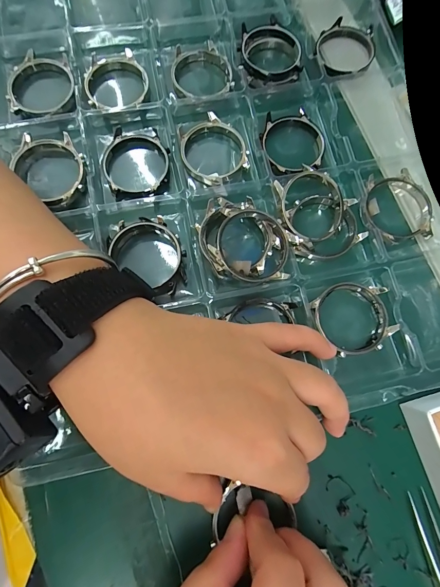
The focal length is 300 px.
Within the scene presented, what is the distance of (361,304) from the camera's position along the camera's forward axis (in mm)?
203

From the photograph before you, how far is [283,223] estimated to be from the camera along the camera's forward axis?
7.74 inches

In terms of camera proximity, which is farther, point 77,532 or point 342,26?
point 342,26

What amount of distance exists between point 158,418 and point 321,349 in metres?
0.103

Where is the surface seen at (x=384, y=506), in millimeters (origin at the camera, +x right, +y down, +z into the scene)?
(97, 125, 177)

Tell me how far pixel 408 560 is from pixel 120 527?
0.175 m

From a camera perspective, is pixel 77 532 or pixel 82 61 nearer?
pixel 77 532

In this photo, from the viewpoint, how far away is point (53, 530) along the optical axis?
0.186 m

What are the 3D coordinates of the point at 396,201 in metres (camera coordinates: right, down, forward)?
(0.129, -0.067, 0.219)

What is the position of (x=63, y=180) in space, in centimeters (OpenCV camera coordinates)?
(-11.0, -8.0, 21.2)

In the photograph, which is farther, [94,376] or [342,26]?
[342,26]

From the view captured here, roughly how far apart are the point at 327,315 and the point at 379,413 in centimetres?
6.7

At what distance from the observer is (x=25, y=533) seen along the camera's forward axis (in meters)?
0.164

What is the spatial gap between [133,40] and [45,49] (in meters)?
0.066

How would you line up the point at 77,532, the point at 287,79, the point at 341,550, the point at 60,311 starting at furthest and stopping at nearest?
the point at 287,79
the point at 77,532
the point at 341,550
the point at 60,311

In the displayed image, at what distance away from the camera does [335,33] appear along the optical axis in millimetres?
244

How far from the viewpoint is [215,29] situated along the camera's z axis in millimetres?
240

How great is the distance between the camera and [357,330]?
0.200 m

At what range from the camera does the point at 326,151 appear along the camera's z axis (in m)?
0.218

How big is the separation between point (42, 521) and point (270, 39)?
375 millimetres

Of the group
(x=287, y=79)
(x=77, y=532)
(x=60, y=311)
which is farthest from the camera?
(x=287, y=79)

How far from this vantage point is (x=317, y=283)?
0.207m

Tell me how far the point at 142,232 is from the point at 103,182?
1.90 inches
